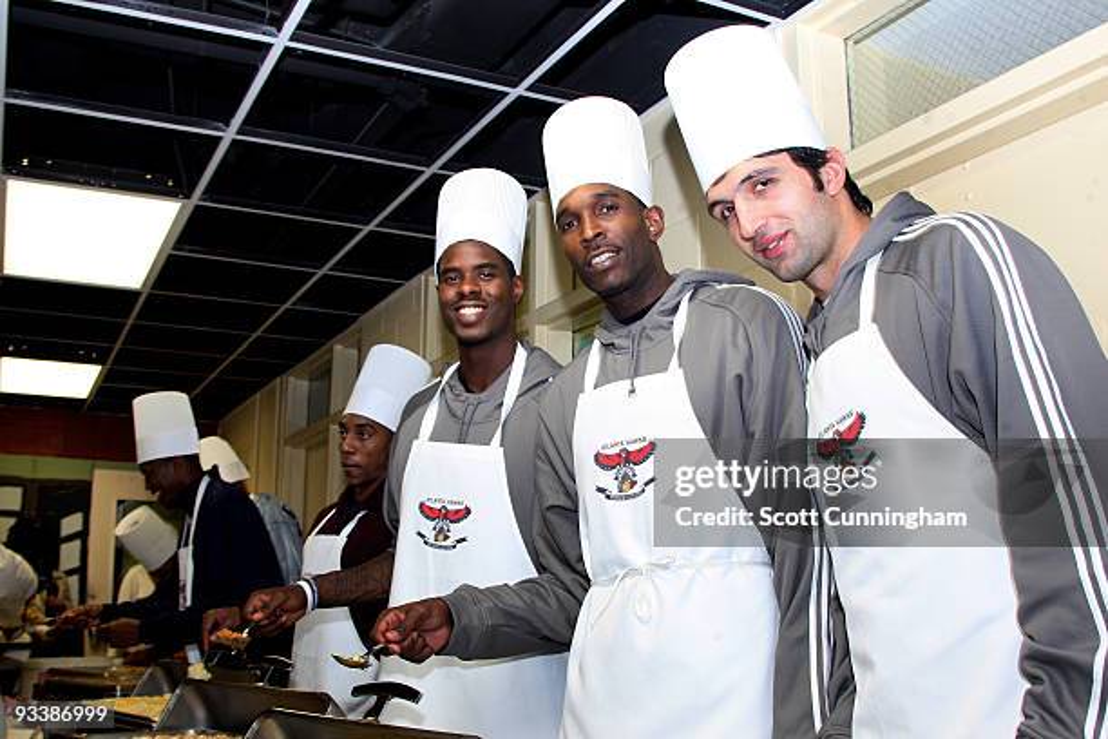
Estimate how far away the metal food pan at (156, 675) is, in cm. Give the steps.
Edge pixels: (139, 678), (185, 678)
Real size ~ 10.0 cm
Size in the image = 185 - 139 = 46 px
Focal length ~ 1060 px
Distance from the camera = focal length * real size / size in the image = 1060 * 10.0 / 46 = 230.4 cm
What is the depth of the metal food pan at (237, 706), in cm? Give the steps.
Edge pixels: (165, 706), (340, 713)
Real size ~ 27.9 cm
Size in the image = sqrt((340 - 165)**2 + (713 - 706)**2) = 175 px
Distance from the camera = focal length * real size / size in the image = 1060 * 27.9 / 175 = 169.0 cm
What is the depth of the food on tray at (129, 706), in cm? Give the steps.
Edge pixels: (87, 703), (170, 699)
Real size ~ 16.6 cm
Size in the image = sqrt((170 - 87)**2 + (703 - 699)**2) = 83 px
Distance from the camera = focal length * real size / size in the image = 1060 * 16.6 / 83 = 212.0 cm
